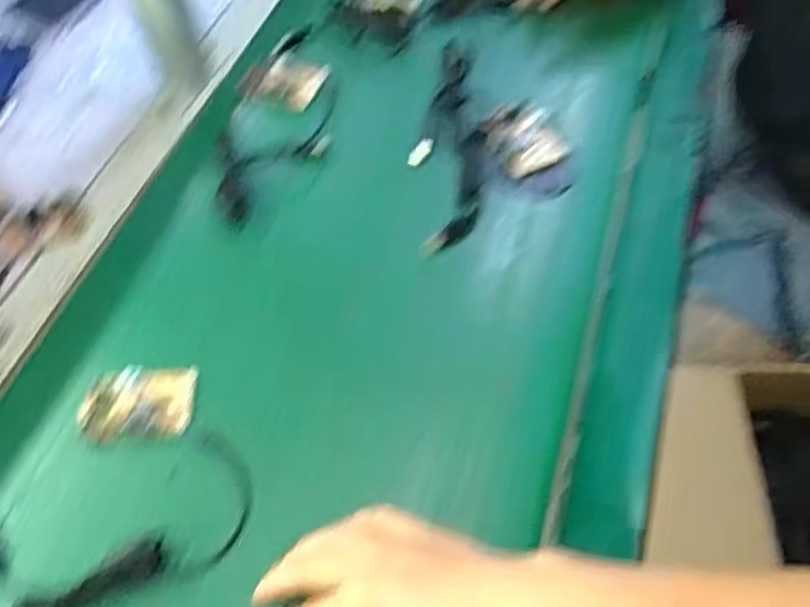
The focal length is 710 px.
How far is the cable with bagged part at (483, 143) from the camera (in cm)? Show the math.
Edge pixels: (450, 40), (449, 248)
True size ≈ 18.8 cm
Size in pixels = √((450 − 449)² + (248 − 40)²) = 208 px
Distance = focal length × true size / size in pixels = 710 × 18.8 / 208 = 64.2 cm
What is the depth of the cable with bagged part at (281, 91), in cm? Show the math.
Edge pixels: (310, 28), (235, 227)
True size ≈ 19.9 cm
Size in pixels = √((310 − 235)² + (227 − 28)²) = 213 px
Distance = focal length × true size / size in pixels = 710 × 19.9 / 213 = 66.3 cm
